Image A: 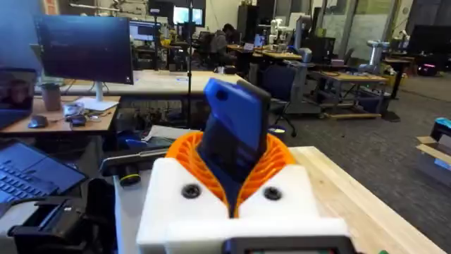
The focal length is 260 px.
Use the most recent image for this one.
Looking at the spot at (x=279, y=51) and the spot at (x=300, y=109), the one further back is the spot at (x=279, y=51).
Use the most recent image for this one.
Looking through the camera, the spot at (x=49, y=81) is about 6 ft away.
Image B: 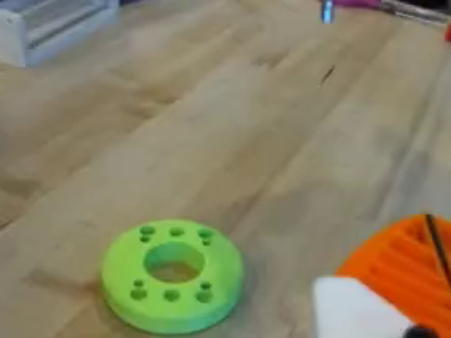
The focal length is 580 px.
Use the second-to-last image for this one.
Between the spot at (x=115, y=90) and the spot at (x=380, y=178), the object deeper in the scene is the spot at (x=380, y=178).
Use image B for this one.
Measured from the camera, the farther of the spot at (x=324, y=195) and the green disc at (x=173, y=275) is the spot at (x=324, y=195).
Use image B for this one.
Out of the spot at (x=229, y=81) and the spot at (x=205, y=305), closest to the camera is the spot at (x=205, y=305).
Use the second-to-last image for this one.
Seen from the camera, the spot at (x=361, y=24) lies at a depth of 19 ft.
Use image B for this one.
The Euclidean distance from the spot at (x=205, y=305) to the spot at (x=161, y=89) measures 1 ft.
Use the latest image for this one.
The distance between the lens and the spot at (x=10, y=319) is 1 ft.
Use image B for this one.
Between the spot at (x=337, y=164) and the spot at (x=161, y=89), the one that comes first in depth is the spot at (x=337, y=164).
